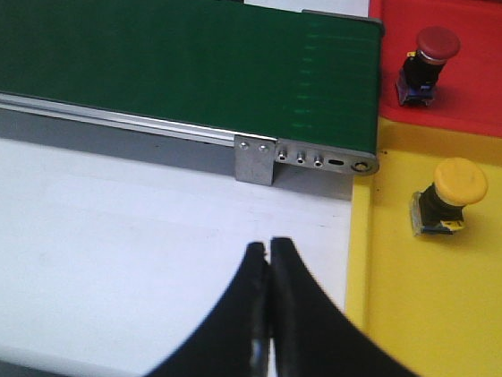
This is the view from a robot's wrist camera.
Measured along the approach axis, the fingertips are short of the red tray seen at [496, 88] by 36.8 centimetres.
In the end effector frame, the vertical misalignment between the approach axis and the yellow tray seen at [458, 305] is 15.9 centimetres down.
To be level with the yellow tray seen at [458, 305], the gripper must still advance 18.4 centimetres.
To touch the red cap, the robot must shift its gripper 14.7 centimetres right, 2.5 centimetres up and 30.3 centimetres forward.
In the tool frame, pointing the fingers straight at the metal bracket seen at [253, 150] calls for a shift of 1.4 centimetres left and 5.0 centimetres down.
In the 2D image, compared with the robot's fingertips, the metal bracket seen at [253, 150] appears higher.
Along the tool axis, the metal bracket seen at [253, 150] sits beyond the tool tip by 23.4 centimetres.
